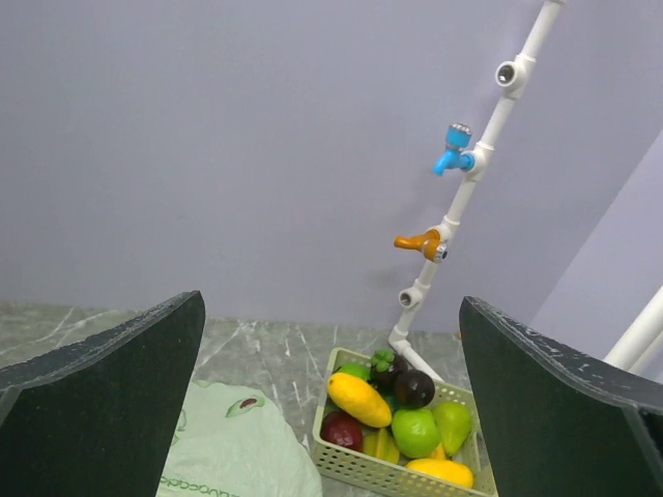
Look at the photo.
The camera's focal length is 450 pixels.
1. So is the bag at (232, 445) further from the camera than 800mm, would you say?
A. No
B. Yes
A. No
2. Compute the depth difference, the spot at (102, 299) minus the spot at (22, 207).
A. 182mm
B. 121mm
B. 121mm
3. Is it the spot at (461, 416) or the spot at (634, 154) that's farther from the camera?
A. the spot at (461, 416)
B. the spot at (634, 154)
B. the spot at (634, 154)
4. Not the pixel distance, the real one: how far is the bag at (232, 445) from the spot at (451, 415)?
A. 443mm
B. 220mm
A. 443mm
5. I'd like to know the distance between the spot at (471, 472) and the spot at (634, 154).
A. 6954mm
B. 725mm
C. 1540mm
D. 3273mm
B. 725mm
